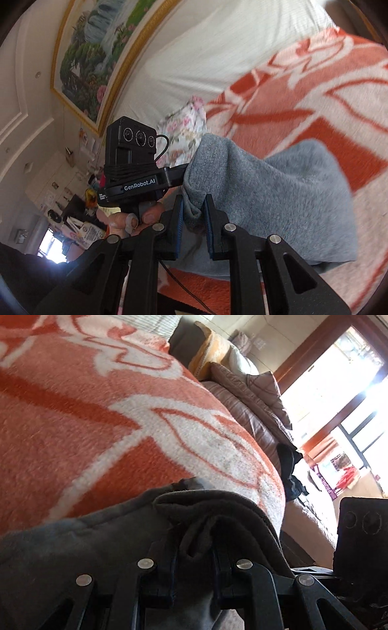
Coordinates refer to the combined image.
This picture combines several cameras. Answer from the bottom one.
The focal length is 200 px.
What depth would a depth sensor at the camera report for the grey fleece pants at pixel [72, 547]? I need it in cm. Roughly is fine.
14

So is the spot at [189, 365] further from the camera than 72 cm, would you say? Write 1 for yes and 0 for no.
1

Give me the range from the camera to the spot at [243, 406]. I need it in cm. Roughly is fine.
108

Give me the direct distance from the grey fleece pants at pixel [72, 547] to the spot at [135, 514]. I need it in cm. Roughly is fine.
8

